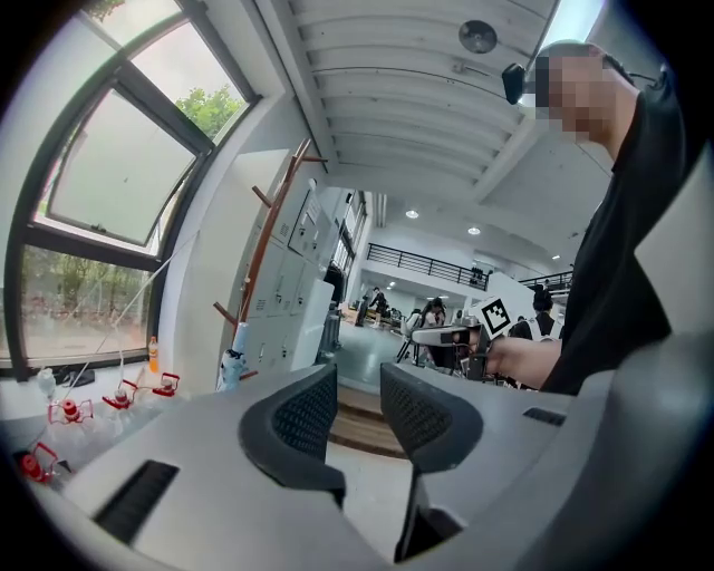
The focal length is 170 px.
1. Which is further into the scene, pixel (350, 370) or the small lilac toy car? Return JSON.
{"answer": null}
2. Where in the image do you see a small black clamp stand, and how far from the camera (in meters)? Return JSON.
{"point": null, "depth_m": null}
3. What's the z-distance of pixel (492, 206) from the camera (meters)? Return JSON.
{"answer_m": 1.91}
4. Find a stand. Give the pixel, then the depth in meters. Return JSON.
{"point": [270, 219], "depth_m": 0.50}
